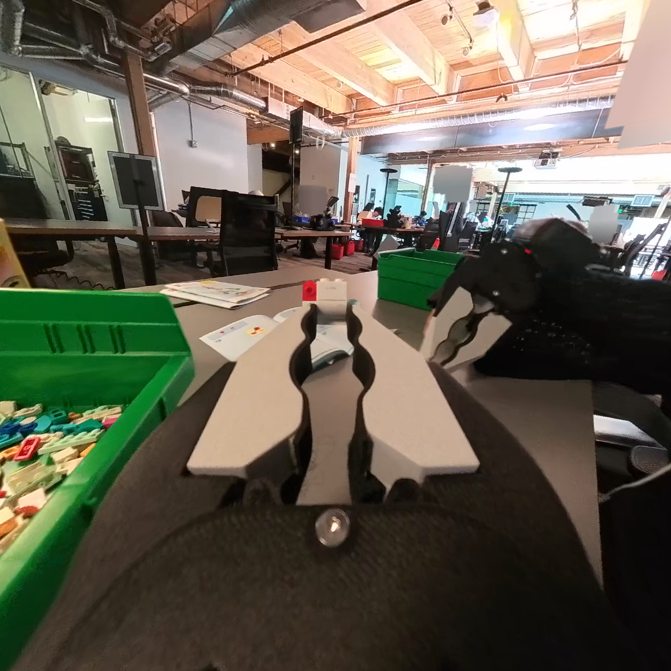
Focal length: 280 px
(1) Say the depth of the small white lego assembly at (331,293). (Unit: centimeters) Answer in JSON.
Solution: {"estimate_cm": 14.9}
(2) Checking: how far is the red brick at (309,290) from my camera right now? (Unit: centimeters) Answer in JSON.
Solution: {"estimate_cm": 15.6}
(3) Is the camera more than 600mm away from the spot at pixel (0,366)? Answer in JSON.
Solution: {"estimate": false}
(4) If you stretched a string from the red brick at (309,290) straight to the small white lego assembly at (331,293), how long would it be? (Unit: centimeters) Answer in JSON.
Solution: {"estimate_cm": 1.5}
